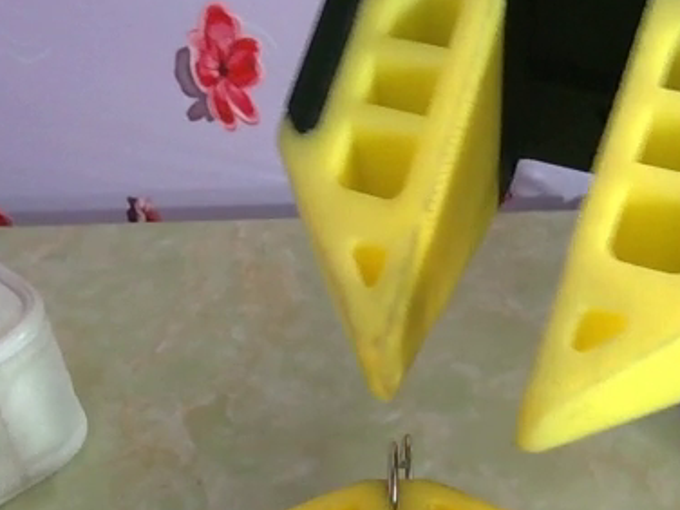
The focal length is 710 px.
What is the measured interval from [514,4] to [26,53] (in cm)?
70.3

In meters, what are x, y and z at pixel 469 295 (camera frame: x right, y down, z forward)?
(0.098, 0.031, 0.534)

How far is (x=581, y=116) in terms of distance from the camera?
0.471 feet

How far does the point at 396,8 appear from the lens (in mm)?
108

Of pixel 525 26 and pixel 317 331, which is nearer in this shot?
pixel 525 26

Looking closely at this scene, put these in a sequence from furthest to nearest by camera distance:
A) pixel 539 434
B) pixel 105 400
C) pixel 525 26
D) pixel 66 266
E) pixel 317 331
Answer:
pixel 66 266, pixel 317 331, pixel 105 400, pixel 525 26, pixel 539 434

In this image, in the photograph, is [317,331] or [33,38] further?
[33,38]

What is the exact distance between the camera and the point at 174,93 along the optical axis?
71.0 cm

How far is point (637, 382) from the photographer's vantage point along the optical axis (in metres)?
0.09

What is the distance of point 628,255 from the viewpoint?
0.09 meters

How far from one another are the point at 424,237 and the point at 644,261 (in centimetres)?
3.0

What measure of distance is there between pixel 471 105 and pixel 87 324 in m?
0.51

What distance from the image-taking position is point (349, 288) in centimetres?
9.6

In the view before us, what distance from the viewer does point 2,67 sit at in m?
0.72

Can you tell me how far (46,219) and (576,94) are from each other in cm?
75.8

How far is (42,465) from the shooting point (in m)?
0.41

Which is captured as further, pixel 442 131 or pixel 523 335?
pixel 523 335

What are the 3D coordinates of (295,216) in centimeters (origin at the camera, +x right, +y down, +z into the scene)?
(-4.6, -4.1, 75.2)

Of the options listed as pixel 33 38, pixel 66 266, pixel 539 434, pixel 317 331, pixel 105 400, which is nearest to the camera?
pixel 539 434

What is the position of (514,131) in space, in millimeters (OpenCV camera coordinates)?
(36, -25, 143)

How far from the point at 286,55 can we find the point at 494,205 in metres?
0.57

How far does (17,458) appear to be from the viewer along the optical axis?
1.287 feet

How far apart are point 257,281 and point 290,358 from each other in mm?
116
